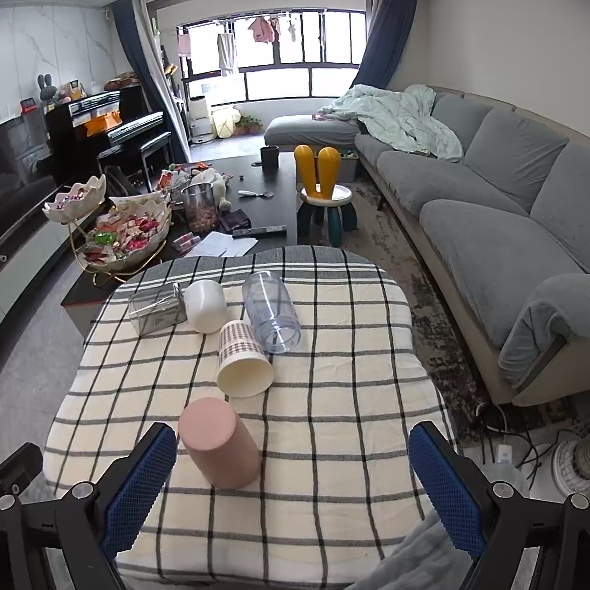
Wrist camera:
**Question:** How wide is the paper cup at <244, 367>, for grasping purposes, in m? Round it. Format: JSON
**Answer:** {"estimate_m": 0.06}

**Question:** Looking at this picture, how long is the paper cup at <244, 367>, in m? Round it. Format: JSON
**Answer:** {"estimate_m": 0.10}

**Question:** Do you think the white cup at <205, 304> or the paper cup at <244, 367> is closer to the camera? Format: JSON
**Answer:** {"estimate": "paper cup"}

